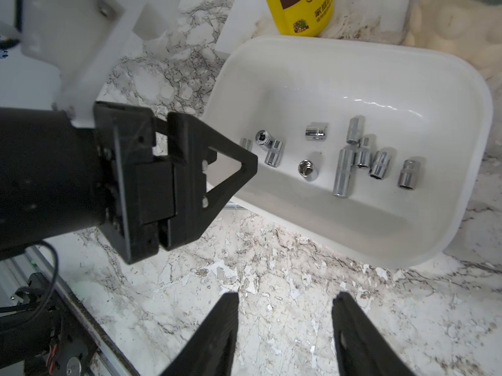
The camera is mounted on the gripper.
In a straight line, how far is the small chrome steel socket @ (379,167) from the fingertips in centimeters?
About 16.8 cm
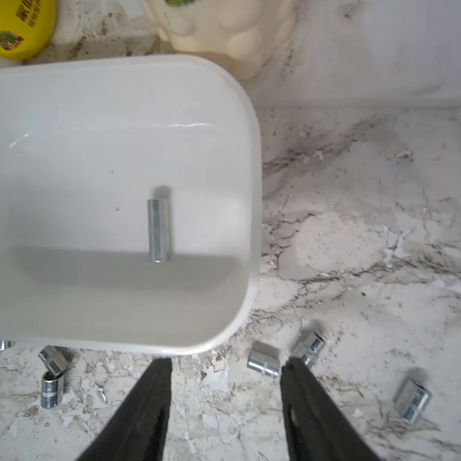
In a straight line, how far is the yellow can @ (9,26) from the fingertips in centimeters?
About 24.8 cm
